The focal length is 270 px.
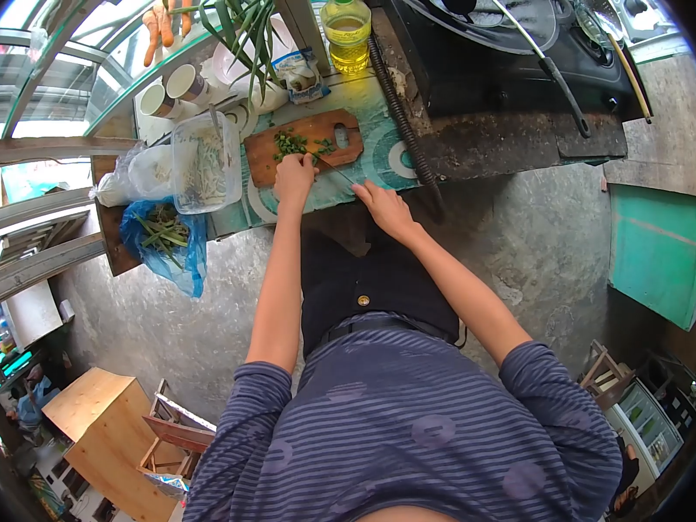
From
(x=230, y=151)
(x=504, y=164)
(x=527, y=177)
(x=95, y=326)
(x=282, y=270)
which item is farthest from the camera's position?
(x=95, y=326)

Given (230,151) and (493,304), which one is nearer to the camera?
(493,304)

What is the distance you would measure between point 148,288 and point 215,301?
64.3 cm

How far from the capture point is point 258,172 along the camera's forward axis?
49.9 centimetres

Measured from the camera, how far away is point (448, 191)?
132.9cm

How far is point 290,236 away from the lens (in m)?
0.368

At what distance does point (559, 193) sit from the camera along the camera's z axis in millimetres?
1329

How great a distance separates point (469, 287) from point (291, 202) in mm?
279

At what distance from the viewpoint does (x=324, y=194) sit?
20.73 inches

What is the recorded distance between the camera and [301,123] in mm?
476

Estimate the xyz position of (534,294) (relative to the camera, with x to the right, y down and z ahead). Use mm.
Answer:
(1288, 231, 1507)

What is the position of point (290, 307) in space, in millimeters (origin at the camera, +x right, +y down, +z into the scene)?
(-76, 63, 347)

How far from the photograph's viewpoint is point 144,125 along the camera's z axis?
455 millimetres

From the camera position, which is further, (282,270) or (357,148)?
(357,148)

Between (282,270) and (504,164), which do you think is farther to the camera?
(504,164)

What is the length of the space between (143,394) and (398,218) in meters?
3.110

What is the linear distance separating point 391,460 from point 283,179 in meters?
0.394

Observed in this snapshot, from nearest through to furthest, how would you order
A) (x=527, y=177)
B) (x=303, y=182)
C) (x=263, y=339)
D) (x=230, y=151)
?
(x=263, y=339)
(x=303, y=182)
(x=230, y=151)
(x=527, y=177)

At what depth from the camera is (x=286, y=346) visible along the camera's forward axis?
0.319m

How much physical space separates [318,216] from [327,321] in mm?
1067

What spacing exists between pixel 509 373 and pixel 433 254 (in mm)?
206

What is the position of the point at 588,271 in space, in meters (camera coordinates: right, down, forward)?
(2.008, 0.100, 1.545)

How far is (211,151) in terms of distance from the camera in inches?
19.82
